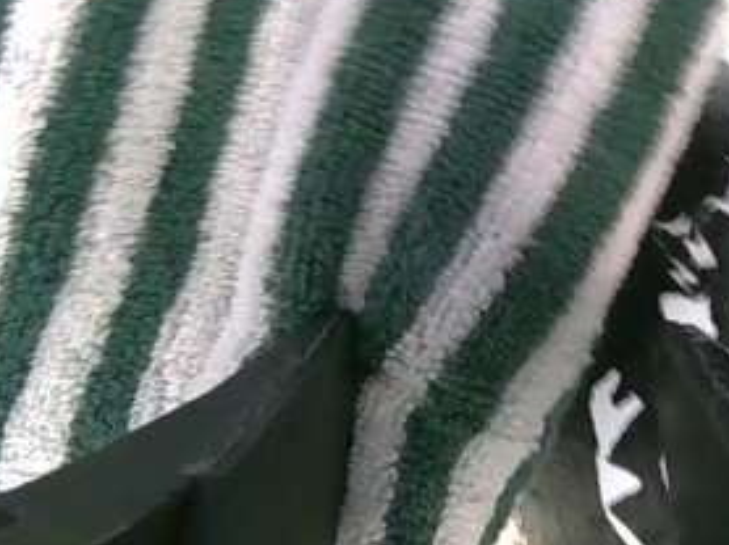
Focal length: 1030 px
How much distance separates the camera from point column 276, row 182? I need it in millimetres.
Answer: That's 144mm.
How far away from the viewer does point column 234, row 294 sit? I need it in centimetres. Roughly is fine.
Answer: Roughly 15cm from the viewpoint.
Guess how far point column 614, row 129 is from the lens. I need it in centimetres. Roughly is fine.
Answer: Roughly 13cm from the viewpoint.
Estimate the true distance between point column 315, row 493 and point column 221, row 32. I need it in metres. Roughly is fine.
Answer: It's about 0.06m.
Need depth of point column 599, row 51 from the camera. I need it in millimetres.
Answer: Looks like 128mm.
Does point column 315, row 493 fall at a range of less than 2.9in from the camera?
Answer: no
